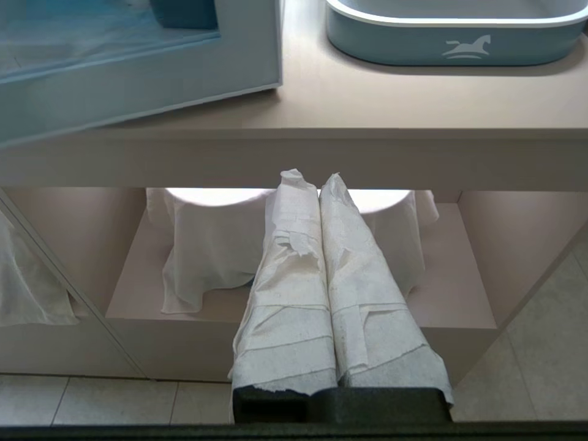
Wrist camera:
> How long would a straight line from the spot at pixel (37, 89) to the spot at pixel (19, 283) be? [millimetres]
About 586 millimetres.
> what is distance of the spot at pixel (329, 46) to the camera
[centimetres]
About 55.8 centimetres.
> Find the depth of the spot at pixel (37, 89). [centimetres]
About 38.8 centimetres.
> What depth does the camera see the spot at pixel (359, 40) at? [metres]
About 0.514 metres.
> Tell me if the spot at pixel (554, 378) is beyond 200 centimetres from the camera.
No.
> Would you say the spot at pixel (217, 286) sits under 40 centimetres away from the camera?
No.
